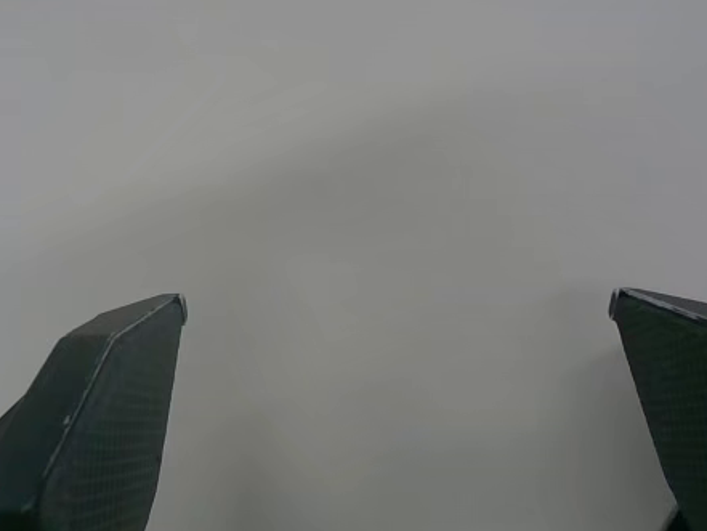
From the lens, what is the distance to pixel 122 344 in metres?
0.073

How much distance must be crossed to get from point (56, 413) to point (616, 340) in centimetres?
8.5

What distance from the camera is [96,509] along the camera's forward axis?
6.4 centimetres

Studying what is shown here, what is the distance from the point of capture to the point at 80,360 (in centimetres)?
6.8

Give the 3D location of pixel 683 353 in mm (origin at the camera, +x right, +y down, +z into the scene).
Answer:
(42, 11, 83)

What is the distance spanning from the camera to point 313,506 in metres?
0.103

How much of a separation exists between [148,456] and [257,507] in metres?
0.029

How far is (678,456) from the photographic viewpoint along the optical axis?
0.082 metres

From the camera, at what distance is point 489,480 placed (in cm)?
10.1

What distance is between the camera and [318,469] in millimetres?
106

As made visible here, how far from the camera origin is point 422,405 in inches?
4.31

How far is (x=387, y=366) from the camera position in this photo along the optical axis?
114mm

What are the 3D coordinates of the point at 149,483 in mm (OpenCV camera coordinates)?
(-26, 28, 79)

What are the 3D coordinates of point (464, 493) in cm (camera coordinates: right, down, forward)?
(1.7, 3.6, 10.1)
